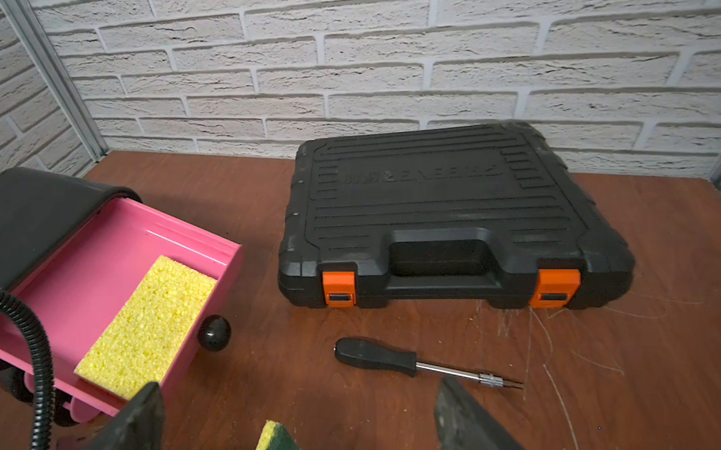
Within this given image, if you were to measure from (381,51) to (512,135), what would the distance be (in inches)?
8.88

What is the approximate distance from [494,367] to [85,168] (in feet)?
3.105

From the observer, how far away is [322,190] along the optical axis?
47.2 centimetres

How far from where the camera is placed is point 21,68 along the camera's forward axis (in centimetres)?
58.9

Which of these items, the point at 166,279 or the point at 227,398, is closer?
the point at 166,279

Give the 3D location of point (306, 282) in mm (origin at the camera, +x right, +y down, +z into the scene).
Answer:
(-65, 61, 389)

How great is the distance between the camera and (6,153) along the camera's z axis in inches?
22.98

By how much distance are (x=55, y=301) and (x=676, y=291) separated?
2.182ft

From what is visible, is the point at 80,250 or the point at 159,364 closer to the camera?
the point at 159,364

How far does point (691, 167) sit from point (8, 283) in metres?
0.859

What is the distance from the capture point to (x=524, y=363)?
1.306 feet

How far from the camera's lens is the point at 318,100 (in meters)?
0.600

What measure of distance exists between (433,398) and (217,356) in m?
0.243

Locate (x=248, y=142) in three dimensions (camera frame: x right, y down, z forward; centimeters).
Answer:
(-24.1, -16.5, 68.7)

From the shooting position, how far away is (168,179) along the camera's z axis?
0.635 meters

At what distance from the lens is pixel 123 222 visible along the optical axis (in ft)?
1.132

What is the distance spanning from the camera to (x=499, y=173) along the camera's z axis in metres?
0.486

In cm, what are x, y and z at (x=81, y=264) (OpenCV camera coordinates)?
(-28.6, 3.9, 30.7)

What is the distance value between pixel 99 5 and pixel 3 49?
0.754ft

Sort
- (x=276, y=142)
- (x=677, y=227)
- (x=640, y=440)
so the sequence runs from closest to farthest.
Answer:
1. (x=640, y=440)
2. (x=677, y=227)
3. (x=276, y=142)

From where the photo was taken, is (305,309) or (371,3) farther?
(371,3)

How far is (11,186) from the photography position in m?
0.331

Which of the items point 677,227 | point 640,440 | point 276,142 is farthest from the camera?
point 276,142
